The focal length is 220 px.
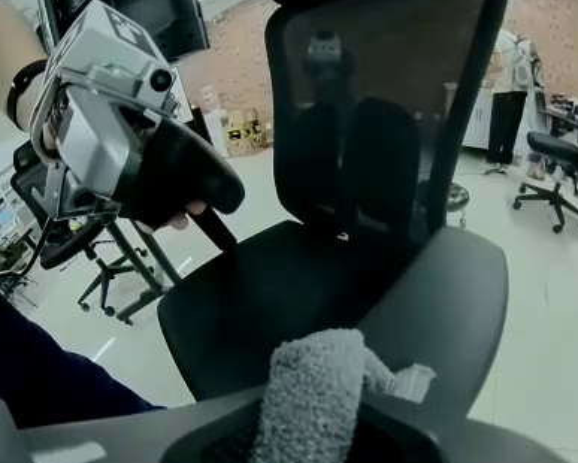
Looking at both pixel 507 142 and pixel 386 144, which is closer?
pixel 386 144

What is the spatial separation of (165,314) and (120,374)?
0.875 m

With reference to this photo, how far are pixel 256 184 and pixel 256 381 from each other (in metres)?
2.437

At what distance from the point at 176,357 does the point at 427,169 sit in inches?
22.04

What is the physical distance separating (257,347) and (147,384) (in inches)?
35.43

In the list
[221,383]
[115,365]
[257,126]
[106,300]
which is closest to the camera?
[221,383]

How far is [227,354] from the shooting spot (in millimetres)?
361

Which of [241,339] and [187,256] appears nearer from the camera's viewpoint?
[241,339]

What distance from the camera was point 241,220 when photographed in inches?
75.78

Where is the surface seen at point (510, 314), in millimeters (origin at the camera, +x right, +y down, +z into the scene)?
(938, 317, 653)

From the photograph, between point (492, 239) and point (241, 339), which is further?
point (492, 239)

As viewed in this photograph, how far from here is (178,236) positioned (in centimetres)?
194.5

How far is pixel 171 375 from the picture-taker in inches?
32.97

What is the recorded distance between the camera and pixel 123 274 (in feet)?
5.283

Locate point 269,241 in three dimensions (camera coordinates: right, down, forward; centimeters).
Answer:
(-5.3, 2.6, 61.2)

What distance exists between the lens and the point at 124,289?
4.726 feet

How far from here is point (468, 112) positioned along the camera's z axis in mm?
241

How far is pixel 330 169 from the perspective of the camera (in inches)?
18.53

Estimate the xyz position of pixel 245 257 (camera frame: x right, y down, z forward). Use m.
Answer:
(-0.111, 0.065, 0.571)

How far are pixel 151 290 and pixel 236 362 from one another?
1046 millimetres

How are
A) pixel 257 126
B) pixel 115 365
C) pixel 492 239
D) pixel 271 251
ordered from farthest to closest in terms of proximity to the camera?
pixel 257 126
pixel 492 239
pixel 115 365
pixel 271 251

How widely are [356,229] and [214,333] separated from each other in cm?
36.6

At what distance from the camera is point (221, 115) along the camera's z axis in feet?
12.568
